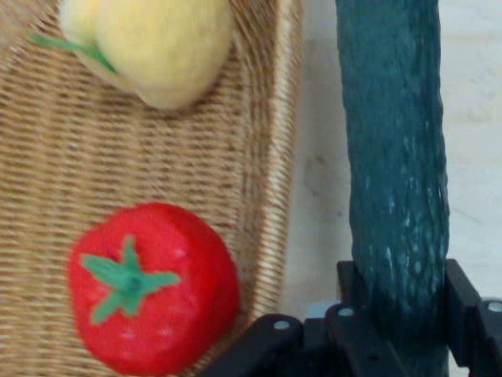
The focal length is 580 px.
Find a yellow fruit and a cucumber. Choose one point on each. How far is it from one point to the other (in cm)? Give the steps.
Yellow fruit: at (157, 43), depth ≈ 26.7 cm
Cucumber: at (397, 173), depth ≈ 17.6 cm
Gap in the image plane ≈ 11.8 cm
Depth gap = 26.7 - 17.6 = 9.1 cm
Straight-line distance = √(gap in the image plane² + depth gap²) = √(11.8² + 9.1²) = 14.9 cm
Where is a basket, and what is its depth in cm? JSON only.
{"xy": [76, 143], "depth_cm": 34.3}
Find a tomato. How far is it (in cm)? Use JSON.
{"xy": [154, 286], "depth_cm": 25.3}
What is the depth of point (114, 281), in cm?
25.6
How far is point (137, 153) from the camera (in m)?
0.34
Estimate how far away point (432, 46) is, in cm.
18.0
